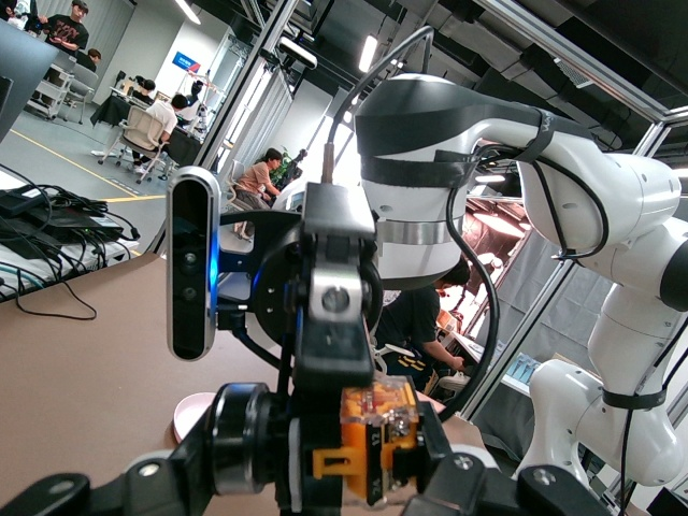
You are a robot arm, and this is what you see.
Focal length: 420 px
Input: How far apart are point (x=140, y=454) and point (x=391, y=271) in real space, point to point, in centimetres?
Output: 48.2 centimetres
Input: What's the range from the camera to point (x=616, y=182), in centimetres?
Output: 43.5 centimetres
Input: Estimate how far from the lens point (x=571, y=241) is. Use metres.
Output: 0.464 metres
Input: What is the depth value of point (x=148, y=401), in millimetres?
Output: 714 millimetres
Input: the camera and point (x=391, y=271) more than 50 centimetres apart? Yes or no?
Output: No
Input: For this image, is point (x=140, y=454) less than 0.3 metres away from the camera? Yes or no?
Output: No
